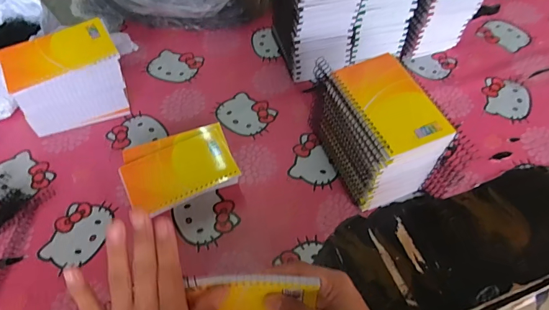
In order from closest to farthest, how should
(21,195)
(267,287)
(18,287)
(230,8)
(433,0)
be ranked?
(267,287)
(18,287)
(21,195)
(433,0)
(230,8)

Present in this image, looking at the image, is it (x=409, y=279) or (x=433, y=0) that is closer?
(x=409, y=279)

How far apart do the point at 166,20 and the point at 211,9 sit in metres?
0.086

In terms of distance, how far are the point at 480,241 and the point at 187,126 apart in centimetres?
42.1

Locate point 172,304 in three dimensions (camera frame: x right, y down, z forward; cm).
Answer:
(-8.4, 12.3, 30.9)

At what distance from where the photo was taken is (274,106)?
57.4 cm

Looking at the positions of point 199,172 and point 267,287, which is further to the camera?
point 199,172

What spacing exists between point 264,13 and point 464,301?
1.826 feet

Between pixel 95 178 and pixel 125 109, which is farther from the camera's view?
pixel 125 109

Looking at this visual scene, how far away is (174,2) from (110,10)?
0.143 meters

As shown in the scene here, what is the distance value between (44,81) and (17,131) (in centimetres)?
15.7

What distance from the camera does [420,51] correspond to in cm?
62.7

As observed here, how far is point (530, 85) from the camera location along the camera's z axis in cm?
59.7

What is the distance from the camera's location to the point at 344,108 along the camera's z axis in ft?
1.391

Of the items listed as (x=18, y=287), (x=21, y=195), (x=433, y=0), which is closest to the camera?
(x=18, y=287)

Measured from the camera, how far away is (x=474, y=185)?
1.641 feet

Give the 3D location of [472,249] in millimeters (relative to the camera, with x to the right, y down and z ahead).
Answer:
(240, 114, 452)

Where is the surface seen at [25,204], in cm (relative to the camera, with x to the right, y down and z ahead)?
(-32.1, 6.4, 48.1)

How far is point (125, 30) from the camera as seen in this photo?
0.677 m

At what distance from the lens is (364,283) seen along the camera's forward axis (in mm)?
426

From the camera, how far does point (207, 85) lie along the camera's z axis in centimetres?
60.1

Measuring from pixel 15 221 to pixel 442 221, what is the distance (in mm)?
534

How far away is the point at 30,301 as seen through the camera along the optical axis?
41.6 centimetres
